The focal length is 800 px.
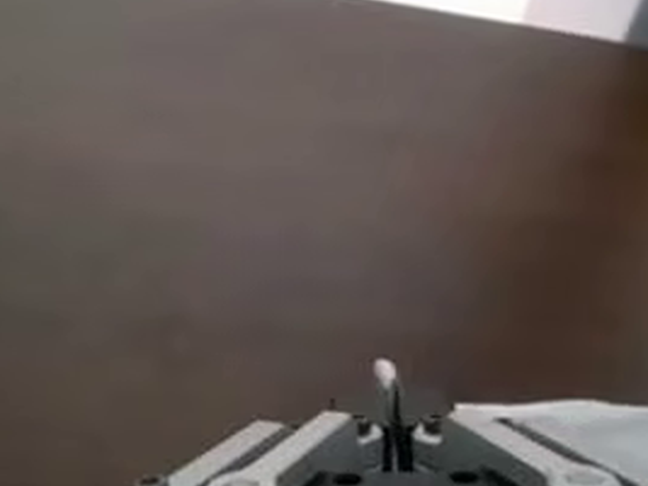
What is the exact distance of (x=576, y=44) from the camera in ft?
1.50

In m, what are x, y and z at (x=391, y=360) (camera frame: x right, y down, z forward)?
(0.023, 0.039, 0.266)

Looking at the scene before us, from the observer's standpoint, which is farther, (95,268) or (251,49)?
(251,49)

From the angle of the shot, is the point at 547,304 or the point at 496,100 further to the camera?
the point at 496,100

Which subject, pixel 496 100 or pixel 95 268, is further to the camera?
pixel 496 100

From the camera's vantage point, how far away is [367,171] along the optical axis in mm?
339

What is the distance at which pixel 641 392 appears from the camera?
0.27 m

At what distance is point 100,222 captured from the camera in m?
0.29

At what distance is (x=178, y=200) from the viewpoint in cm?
30.7

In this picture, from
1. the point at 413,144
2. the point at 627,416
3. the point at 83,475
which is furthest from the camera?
the point at 413,144

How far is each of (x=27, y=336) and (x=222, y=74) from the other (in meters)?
0.17

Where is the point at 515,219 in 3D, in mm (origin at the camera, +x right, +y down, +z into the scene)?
(80, -10, 331)

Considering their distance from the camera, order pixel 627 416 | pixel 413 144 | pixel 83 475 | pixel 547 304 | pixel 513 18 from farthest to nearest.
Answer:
pixel 513 18 > pixel 413 144 > pixel 547 304 > pixel 627 416 > pixel 83 475

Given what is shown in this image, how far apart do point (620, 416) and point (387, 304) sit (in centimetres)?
8.6

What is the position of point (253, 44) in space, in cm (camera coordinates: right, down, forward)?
(-3.5, -9.9, 40.0)

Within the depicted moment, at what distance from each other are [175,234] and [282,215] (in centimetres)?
4.2

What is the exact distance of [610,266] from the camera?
0.32 meters

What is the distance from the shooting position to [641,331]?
294 millimetres

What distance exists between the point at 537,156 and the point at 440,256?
0.303 feet

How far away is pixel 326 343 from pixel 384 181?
9.5 cm

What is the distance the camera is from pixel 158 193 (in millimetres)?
308

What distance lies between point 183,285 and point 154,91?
0.12 metres

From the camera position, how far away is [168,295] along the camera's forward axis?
0.27 metres
